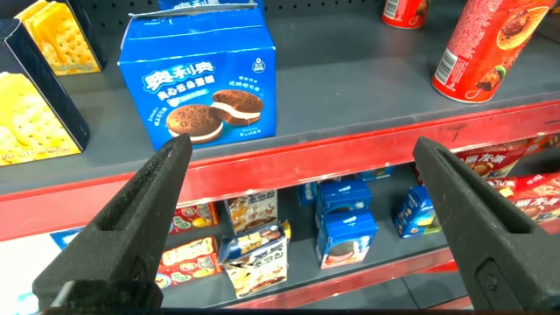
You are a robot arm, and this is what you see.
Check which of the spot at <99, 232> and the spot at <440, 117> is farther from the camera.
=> the spot at <440, 117>
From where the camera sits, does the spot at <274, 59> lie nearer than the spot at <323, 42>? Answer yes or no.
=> yes
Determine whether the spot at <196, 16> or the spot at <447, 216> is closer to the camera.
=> the spot at <447, 216>
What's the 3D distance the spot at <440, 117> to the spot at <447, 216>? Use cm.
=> approx. 24 cm
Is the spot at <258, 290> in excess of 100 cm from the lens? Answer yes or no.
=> no
